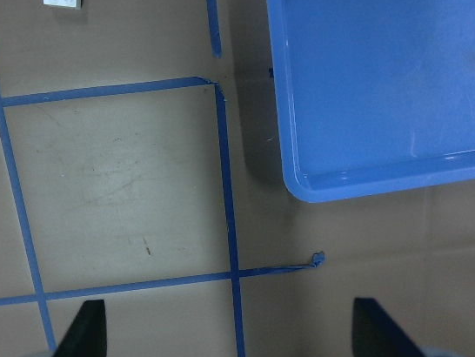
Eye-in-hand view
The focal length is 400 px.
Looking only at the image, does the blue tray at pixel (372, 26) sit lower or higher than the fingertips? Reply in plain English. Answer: The blue tray at pixel (372, 26) is higher in the image.
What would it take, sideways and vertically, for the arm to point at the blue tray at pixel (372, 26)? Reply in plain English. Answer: Approximately 17.2 cm right and 16.7 cm up.
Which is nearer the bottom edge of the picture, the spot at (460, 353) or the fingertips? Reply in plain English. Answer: The spot at (460, 353) is nearer the bottom of the picture than the fingertips.
